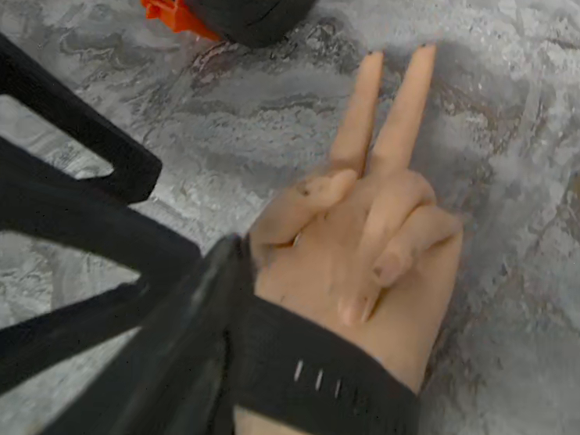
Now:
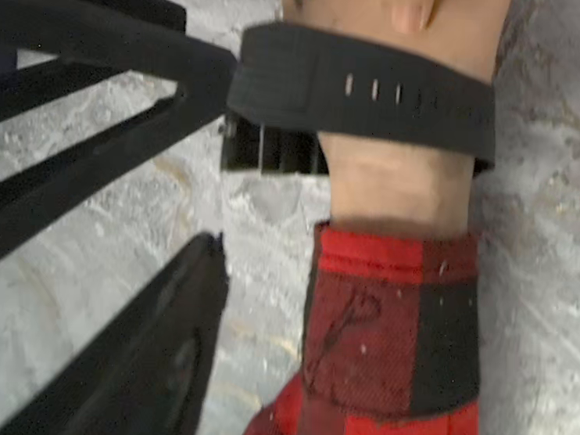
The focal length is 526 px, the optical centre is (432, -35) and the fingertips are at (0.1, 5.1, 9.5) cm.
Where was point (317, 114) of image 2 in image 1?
[266, 396]
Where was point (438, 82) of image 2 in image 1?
[372, 385]
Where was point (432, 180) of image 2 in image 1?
out of view
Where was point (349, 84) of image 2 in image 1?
[298, 370]
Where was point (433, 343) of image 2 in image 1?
out of view
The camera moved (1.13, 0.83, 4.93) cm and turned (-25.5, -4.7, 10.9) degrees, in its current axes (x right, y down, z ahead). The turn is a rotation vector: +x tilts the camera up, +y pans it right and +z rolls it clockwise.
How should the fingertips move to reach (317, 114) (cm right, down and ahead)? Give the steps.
Match in image 1: (266, 396)
Lens distortion: small, but non-square pixels can throw off triangulation
Depth by eye ~ 13.3 cm
Right of the camera ~ -2.9 cm
Down from the camera ~ 3.5 cm
Offset = (right, down, depth) - fingertips = (-2.9, 3.5, 13.3) - (0.1, 5.1, 9.5) = (-3.0, -1.6, 3.8) cm
Between the fingers? no
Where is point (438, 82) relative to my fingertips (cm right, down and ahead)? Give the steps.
Match in image 1: (372, 385)
Lens distortion: small, but non-square pixels can throw off triangulation
Depth by eye ~ 15.2 cm
Right of the camera ~ 0.2 cm
Down from the camera ~ 3.2 cm
Offset = (right, down, depth) - fingertips = (0.2, 3.2, 15.2) - (0.1, 5.1, 9.5) = (0.1, -1.9, 5.7) cm
Between the fingers? no
